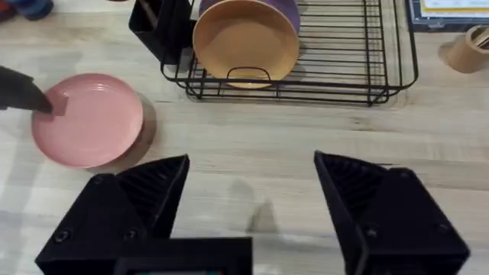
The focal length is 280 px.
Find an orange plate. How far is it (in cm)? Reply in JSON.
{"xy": [245, 35], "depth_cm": 46.4}
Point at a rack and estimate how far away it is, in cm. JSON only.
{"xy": [355, 68], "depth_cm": 53.2}
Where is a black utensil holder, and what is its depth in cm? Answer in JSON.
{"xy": [165, 38], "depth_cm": 47.8}
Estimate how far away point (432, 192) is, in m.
0.442
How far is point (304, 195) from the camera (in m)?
0.461
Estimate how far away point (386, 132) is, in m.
0.483
